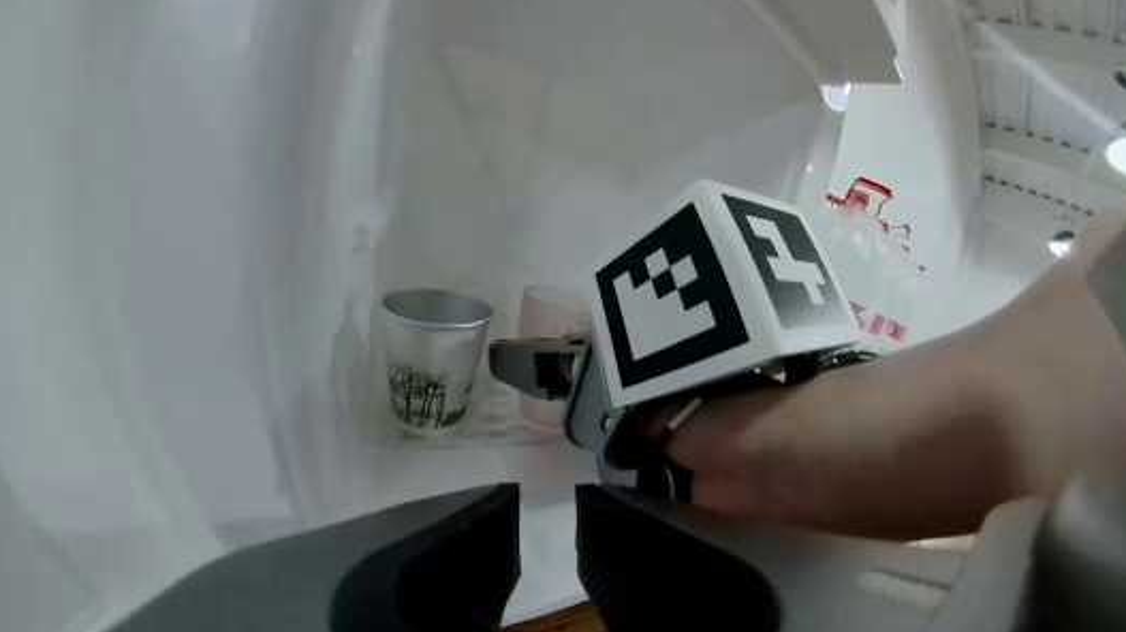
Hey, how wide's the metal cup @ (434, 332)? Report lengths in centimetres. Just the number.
5.6

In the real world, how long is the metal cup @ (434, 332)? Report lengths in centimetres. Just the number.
10.3

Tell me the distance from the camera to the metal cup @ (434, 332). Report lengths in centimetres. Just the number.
17.6

